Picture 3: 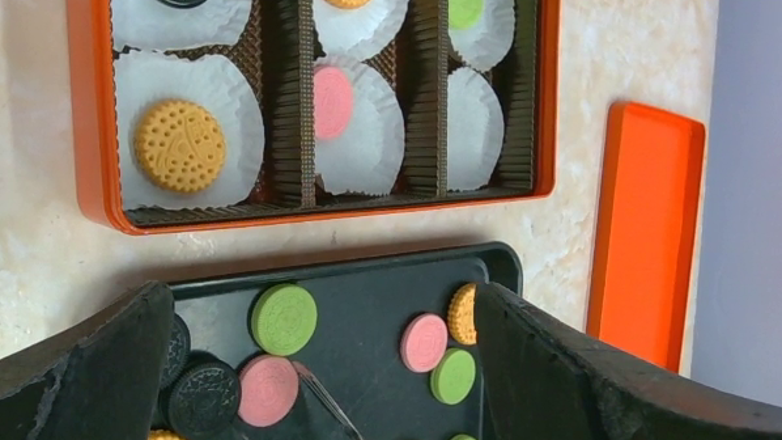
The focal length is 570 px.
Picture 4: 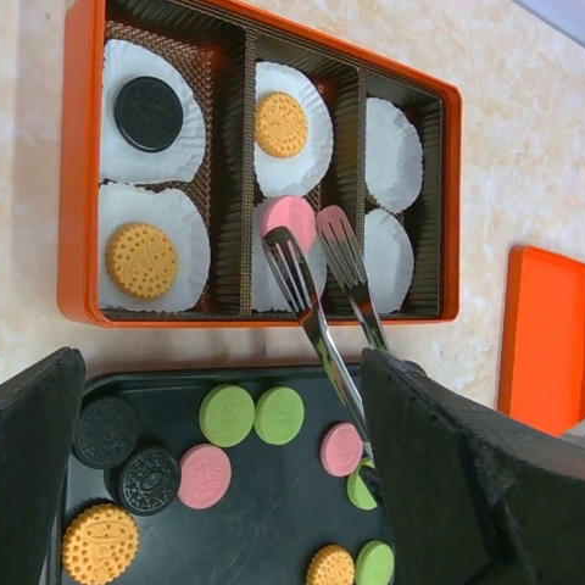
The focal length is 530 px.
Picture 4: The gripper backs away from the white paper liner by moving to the right.
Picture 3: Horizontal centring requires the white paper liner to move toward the right.
